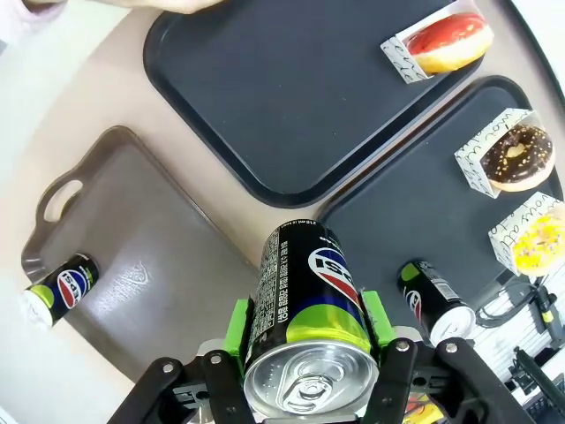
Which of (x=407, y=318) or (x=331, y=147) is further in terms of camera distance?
(x=407, y=318)

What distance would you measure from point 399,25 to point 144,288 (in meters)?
0.435

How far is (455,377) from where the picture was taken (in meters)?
0.084

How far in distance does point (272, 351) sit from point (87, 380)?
0.549 metres

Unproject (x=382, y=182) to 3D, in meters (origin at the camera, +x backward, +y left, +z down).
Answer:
(-0.342, -0.105, -0.051)

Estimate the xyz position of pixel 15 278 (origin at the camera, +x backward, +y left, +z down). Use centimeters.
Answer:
(-37.2, 43.7, 8.1)

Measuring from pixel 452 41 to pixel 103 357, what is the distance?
606 millimetres

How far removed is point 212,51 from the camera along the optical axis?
28.7 centimetres

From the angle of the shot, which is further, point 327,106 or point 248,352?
point 327,106

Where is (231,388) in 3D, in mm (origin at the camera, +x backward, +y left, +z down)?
(-85, 17, 47)

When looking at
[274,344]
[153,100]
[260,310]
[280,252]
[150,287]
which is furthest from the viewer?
[150,287]

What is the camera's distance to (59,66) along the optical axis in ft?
0.910

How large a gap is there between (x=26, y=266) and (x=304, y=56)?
45.5 cm

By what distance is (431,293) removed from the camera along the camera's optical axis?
0.305 m

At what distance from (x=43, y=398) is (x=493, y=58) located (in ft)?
3.276

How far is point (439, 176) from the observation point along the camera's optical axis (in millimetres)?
341

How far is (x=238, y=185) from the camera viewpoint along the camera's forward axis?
340mm

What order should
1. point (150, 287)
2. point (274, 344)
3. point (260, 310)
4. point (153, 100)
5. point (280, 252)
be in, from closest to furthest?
point (274, 344)
point (260, 310)
point (280, 252)
point (153, 100)
point (150, 287)

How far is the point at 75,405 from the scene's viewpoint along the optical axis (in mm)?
477

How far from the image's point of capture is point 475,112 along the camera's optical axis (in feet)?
1.031

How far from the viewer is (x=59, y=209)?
33.7cm

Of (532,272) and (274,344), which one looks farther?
(532,272)

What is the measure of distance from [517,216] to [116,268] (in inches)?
20.81
